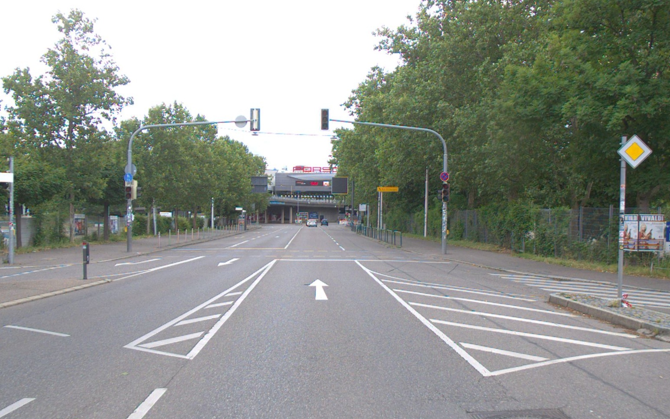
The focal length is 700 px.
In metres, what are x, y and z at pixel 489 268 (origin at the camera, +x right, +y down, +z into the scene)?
(5.50, 2.01, 24.89)

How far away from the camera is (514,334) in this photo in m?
9.77

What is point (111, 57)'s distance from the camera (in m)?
35.7

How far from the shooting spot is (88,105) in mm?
37598

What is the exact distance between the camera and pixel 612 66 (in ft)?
79.5

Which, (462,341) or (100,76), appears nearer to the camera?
(462,341)

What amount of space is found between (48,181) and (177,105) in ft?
79.7

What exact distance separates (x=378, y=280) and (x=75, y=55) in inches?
972

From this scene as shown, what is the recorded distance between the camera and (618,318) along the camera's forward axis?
1146cm

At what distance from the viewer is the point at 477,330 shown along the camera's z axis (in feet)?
33.4

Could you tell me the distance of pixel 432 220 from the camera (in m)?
57.2

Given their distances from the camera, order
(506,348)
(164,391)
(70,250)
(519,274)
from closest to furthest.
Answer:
(164,391), (506,348), (519,274), (70,250)

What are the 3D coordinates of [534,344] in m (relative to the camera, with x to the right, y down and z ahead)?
(2.58, 1.65, 9.02)

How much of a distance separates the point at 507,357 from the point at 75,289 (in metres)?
10.4

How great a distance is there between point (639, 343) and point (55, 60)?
3216 centimetres

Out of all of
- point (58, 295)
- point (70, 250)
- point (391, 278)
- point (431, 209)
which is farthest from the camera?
point (431, 209)

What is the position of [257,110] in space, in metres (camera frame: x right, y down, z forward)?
(-3.73, -4.54, 33.65)

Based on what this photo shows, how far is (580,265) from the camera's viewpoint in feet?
81.7

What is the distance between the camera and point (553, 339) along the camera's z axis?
9373 millimetres

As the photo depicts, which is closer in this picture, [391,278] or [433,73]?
[391,278]

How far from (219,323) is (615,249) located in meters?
18.6

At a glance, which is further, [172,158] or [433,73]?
[172,158]

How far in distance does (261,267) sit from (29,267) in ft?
24.9
